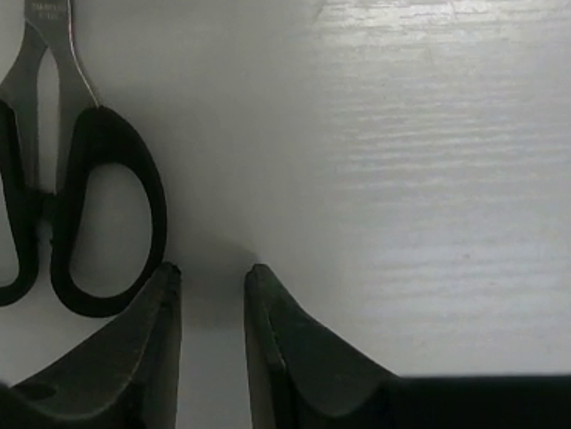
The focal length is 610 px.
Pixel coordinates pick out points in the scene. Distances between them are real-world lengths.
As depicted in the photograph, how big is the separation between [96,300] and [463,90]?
101mm

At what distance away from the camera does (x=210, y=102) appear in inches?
5.35

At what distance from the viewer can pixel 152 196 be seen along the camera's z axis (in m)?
0.140

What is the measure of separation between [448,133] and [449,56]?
1.7cm

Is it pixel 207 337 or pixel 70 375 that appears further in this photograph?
pixel 207 337

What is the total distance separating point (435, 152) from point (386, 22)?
0.104 ft

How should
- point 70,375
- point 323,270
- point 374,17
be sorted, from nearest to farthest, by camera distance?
point 70,375 → point 374,17 → point 323,270

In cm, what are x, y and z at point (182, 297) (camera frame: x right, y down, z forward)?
(-2.6, 2.1, 15.2)

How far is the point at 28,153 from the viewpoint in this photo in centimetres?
13.6

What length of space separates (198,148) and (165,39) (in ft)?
0.085

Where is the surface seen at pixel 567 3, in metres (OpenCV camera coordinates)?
(0.060, -0.045, 0.133)

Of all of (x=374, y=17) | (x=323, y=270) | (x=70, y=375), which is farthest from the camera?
(x=323, y=270)

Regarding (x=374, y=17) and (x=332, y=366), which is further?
(x=374, y=17)

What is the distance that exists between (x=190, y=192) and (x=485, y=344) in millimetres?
85

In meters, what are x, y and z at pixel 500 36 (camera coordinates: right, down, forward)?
(0.046, -0.039, 0.135)

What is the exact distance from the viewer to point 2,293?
14.7cm

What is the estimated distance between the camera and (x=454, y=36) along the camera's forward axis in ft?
0.440

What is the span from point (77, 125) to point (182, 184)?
28 mm

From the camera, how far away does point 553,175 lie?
147mm

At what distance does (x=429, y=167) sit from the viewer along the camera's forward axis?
0.144 m

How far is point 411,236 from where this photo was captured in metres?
0.150

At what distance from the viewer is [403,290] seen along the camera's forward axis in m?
0.155

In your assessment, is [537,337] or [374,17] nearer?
[374,17]
